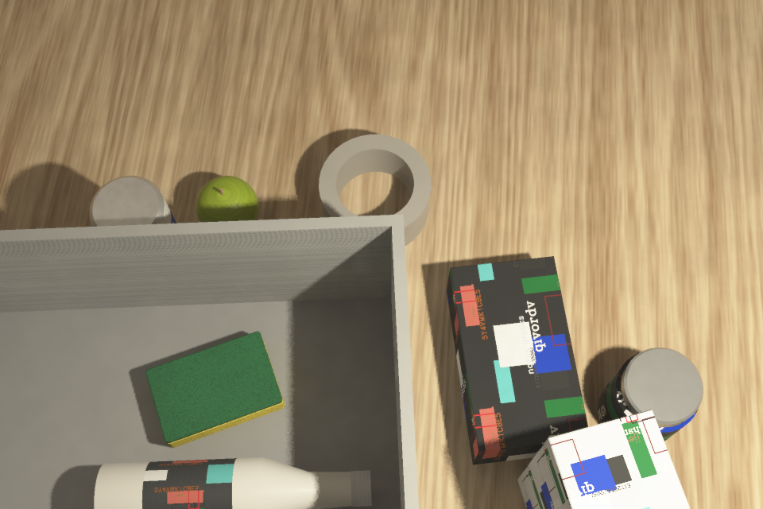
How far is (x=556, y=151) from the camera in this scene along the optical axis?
99.0cm

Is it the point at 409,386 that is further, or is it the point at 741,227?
the point at 741,227

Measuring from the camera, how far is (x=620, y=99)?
1013 mm

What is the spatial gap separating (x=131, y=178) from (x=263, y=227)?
0.499 ft

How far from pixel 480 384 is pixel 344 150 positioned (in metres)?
0.270

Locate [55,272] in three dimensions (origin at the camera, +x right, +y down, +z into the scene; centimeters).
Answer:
(-28.6, 1.6, 83.5)

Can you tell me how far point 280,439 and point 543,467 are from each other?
257 mm

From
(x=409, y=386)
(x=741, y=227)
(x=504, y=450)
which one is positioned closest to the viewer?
(x=409, y=386)

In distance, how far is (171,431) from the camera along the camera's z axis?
84.9cm

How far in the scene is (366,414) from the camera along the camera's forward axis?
0.882 m

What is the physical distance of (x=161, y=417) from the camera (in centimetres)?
85.4

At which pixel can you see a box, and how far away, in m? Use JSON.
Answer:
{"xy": [513, 357], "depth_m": 0.840}

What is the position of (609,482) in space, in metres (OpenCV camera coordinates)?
(0.163, 0.163, 0.680)

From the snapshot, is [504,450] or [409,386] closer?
[409,386]

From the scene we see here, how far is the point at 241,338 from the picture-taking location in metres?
0.882

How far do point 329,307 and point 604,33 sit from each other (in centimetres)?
43.4

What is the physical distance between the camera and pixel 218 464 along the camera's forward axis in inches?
32.11

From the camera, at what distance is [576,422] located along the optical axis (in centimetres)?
81.7
